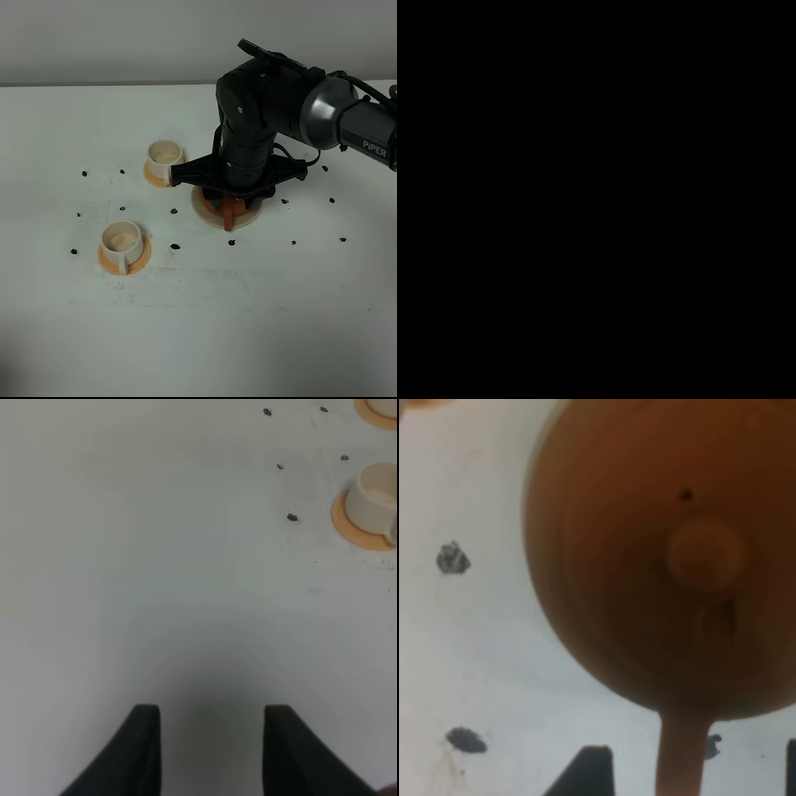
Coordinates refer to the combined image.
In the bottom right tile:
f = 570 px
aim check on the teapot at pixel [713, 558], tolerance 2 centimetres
No.
